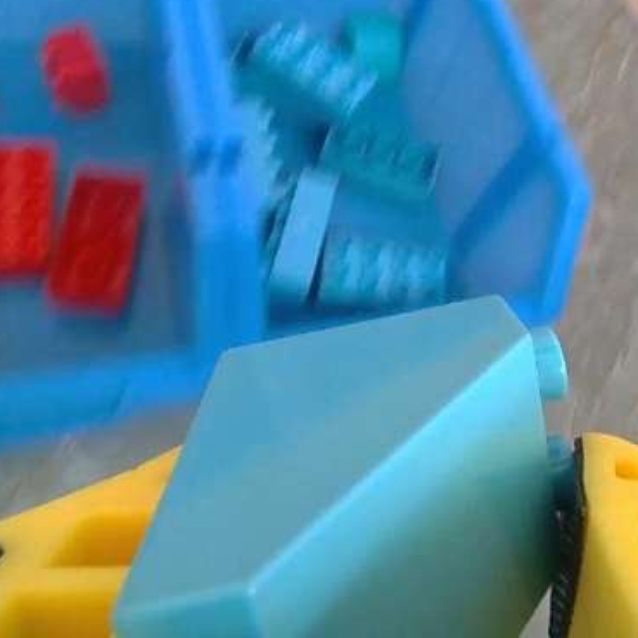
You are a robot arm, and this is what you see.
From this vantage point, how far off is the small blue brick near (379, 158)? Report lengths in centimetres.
38 centimetres from the camera.
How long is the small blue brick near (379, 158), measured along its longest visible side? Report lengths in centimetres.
It's about 6 centimetres long.
